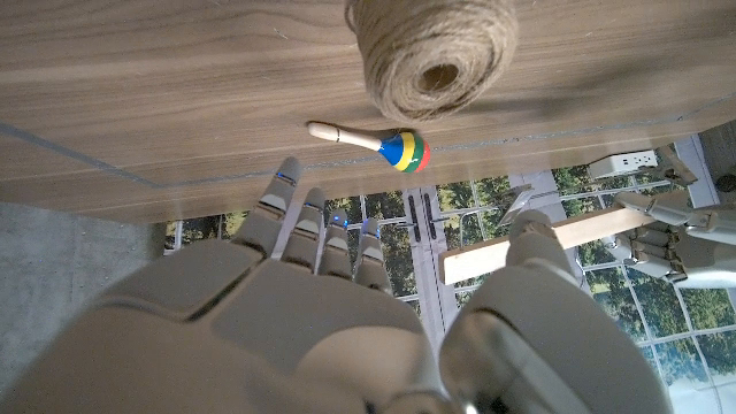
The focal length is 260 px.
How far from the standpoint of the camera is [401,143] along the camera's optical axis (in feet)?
1.227

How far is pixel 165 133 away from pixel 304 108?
17.2cm

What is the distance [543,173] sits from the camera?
2.595ft

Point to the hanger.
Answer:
[593, 225]

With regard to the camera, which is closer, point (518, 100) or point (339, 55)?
point (339, 55)

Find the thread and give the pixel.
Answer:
(434, 52)

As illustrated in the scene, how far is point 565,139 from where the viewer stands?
548mm

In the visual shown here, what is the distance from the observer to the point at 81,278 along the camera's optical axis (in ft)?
1.692

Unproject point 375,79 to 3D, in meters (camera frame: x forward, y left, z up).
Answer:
(0.121, -0.001, 0.059)

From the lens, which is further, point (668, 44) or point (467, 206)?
point (467, 206)

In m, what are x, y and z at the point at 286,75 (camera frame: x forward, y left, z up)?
(0.248, 0.083, 0.126)

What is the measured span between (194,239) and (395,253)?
534 millimetres

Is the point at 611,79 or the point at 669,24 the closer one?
the point at 669,24

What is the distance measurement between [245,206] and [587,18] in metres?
0.681

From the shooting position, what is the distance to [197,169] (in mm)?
412

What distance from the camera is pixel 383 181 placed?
627mm

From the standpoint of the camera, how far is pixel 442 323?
0.678m

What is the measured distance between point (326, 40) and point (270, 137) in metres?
0.173

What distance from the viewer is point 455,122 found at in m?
0.395
